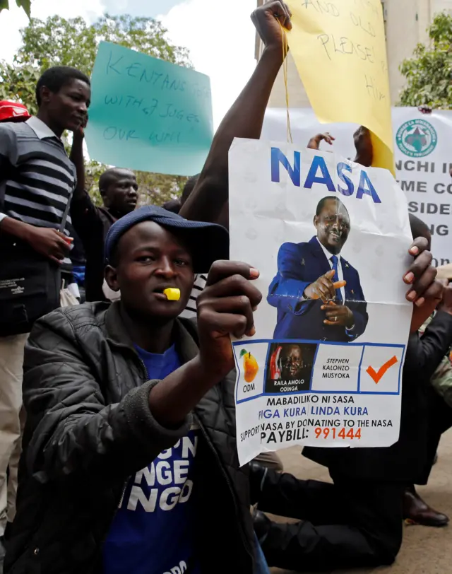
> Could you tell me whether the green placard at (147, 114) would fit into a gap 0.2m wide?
No.
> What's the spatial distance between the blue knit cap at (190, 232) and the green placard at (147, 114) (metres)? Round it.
It's about 1.3m.
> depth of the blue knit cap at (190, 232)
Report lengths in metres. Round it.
The blue knit cap at (190, 232) sits about 1.8m away.
